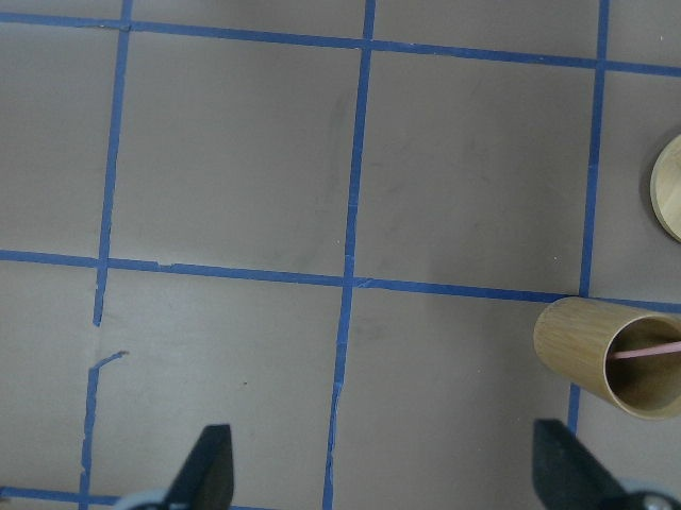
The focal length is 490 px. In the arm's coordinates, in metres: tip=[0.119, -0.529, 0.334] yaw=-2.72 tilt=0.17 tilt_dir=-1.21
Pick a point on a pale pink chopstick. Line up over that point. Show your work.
Pale pink chopstick: pixel (634, 353)
Going straight down, the gripper lands at: (353, 332)
Error right in the image ≈ 0.232 m
Error up in the image ≈ -0.013 m
Image right, in the arm's axes = (cos(yaw), sin(yaw)) = (cos(-2.72), sin(-2.72)) = (-0.912, -0.409)
Image up, in the arm's axes = (-sin(yaw), cos(yaw)) = (0.409, -0.912)
Move = error right × image right + error up × image up = 0.232 × (-0.912, -0.409) + (-0.013) × (0.409, -0.912) = (-0.217, -0.083) m
Target = tip + move = (0.119, -0.529) + (-0.217, -0.083) = (-0.098, -0.612) m
Length of the move = √((-0.217)² + (-0.083)²) = 0.232 m
Lined up before the move (within 0.02 m)? 0.232 ≥ 0.02, so no
